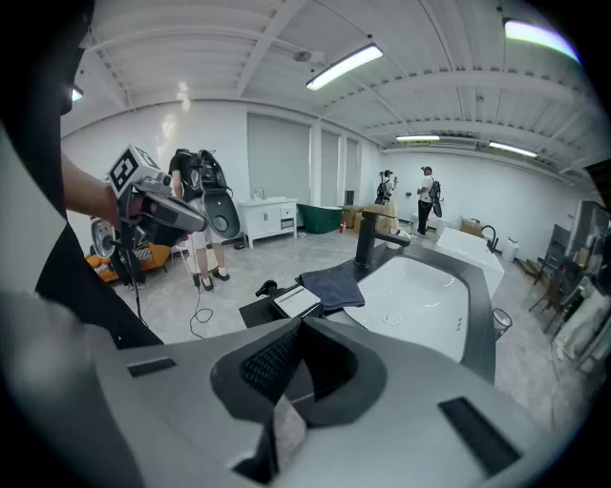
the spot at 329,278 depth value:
38 cm
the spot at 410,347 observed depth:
5 cm
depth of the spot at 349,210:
334 cm
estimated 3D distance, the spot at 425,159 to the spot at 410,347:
560 cm
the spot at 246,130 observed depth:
210 cm
